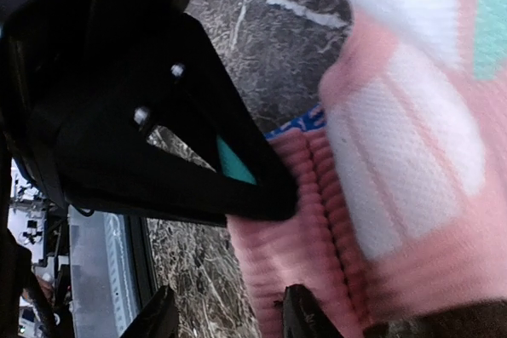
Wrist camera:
what in-plane offset gets the end effector aligned with the pink-and-mint knitted cloth sock at (411, 188) in the wrist cam view 1.7 inches right; 2.1 inches up
Looking at this photo, what's the depth of the pink-and-mint knitted cloth sock at (411, 188)? about 2.4 inches
